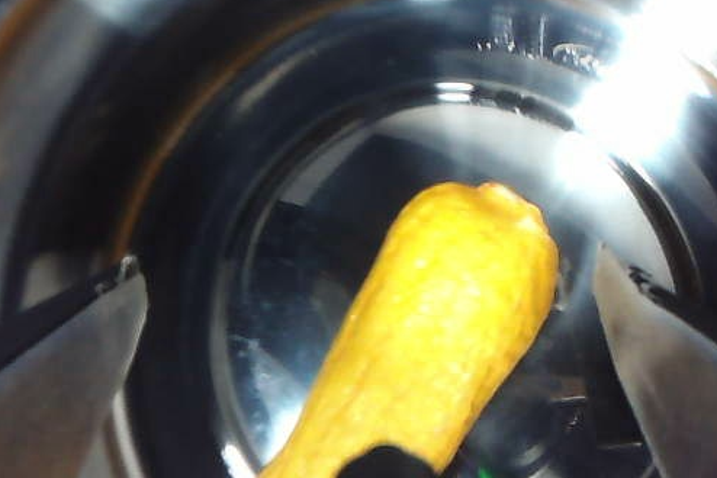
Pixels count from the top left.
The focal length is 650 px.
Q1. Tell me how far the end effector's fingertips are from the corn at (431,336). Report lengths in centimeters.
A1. 2.0 centimeters.

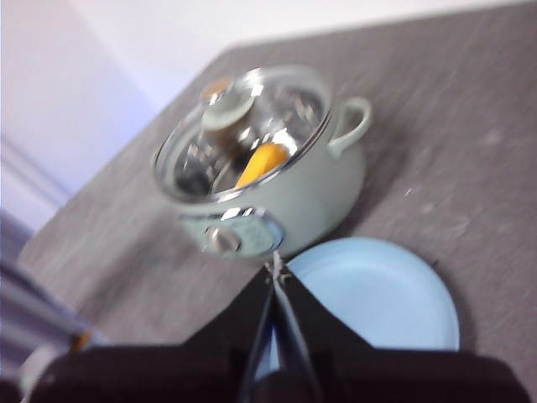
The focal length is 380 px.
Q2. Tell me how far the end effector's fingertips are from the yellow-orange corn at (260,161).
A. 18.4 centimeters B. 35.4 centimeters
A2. B.

